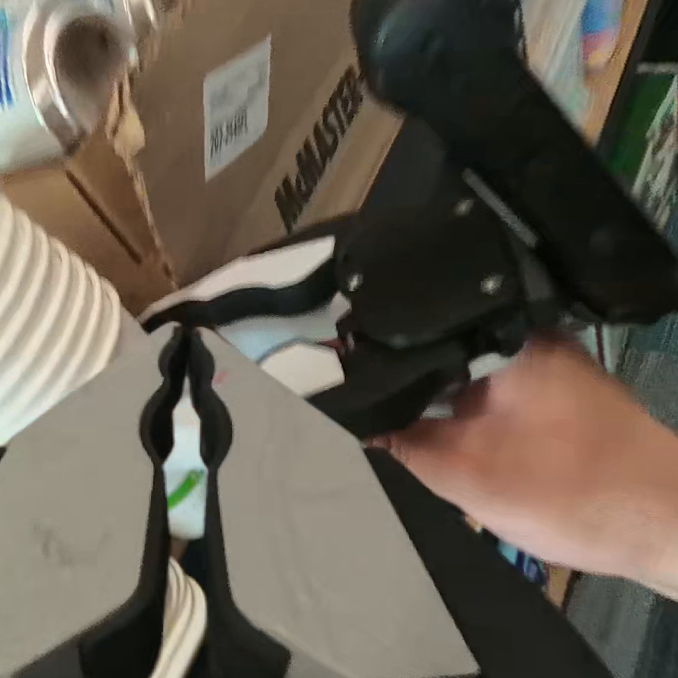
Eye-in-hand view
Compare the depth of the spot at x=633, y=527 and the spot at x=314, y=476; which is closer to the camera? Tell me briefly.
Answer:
The spot at x=314, y=476, by the look of it.
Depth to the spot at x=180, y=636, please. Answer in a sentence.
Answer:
It's 25.0 cm away.
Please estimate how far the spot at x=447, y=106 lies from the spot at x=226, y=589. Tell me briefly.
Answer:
12.9 cm
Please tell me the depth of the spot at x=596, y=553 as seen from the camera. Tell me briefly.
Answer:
Roughly 21.4 cm.
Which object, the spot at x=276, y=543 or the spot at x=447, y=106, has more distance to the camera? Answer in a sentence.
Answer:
The spot at x=447, y=106 is the farther one.
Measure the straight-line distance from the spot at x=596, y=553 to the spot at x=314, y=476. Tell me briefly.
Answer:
About 15.6 cm, straight-line.
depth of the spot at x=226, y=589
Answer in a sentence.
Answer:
It's roughly 7.0 cm from the lens.
